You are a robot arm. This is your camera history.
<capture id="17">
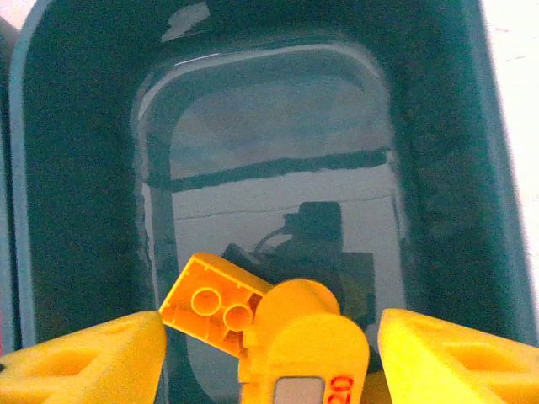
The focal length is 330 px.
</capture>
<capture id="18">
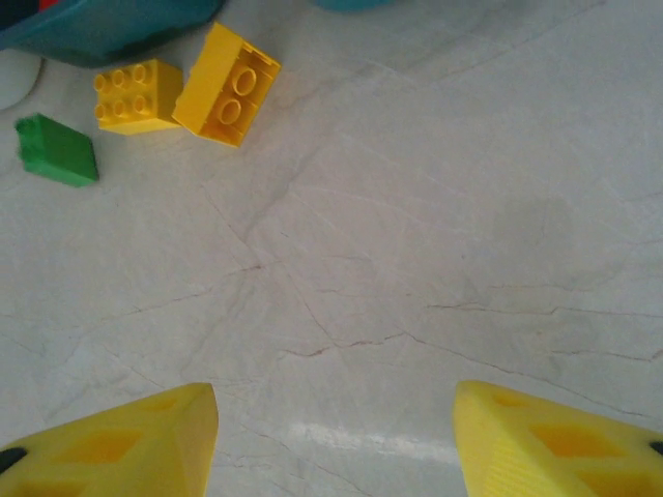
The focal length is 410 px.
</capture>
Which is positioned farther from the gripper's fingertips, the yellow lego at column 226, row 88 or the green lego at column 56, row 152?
The green lego
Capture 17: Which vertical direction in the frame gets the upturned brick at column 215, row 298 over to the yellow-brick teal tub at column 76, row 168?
Up
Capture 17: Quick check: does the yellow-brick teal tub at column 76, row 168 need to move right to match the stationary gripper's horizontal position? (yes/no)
Yes
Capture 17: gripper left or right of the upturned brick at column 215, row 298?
Right
